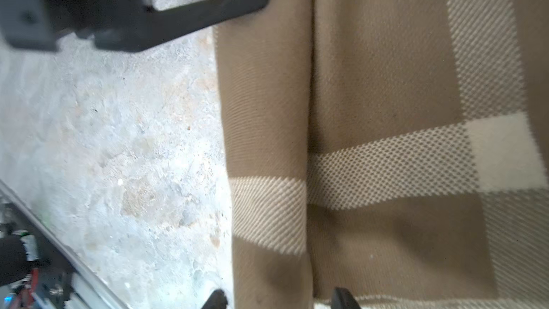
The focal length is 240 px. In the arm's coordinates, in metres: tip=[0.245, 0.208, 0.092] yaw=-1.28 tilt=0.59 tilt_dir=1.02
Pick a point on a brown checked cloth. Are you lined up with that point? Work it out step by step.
Brown checked cloth: pixel (425, 76)
Spot straight below the gripper: (323, 240)
Error right in the image ≈ 0.054 m
Error up in the image ≈ 0.091 m
Image right, in the arm's axes = (cos(yaw), sin(yaw)) = (cos(-1.28), sin(-1.28)) = (0.287, -0.958)
Image up, in the arm's axes = (-sin(yaw), cos(yaw)) = (0.958, 0.287)
Move = error right × image right + error up × image up = 0.054 × (0.287, -0.958) + 0.091 × (0.958, 0.287) = (0.103, -0.026) m
New position = tip + move = (0.245, 0.208) + (0.103, -0.026) = (0.348, 0.182) m
Distance to move = √(0.103² + (-0.026)²) = 0.106 m
Lined up (within 0.02 m)? 0.106 ≥ 0.02, so no
